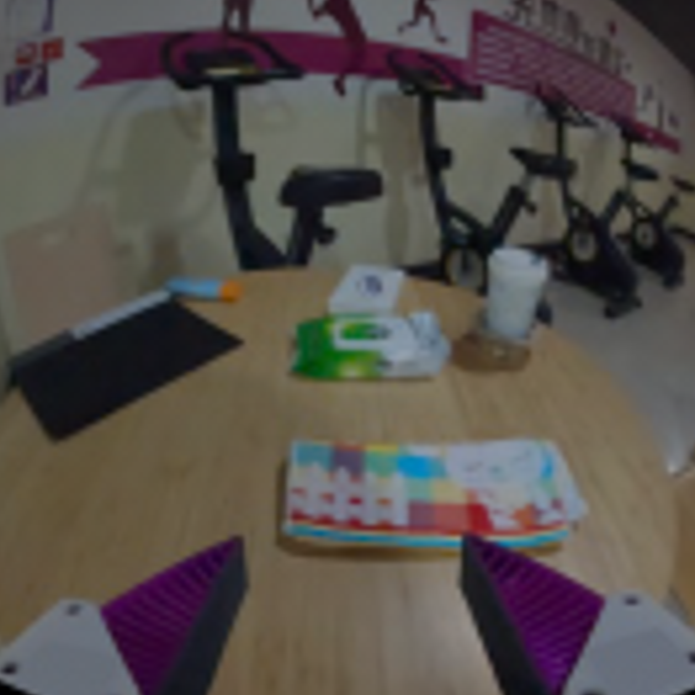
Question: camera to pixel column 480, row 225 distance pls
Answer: 2.16m

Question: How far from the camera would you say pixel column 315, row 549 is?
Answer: 0.39m

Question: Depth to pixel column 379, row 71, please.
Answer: 2.18m

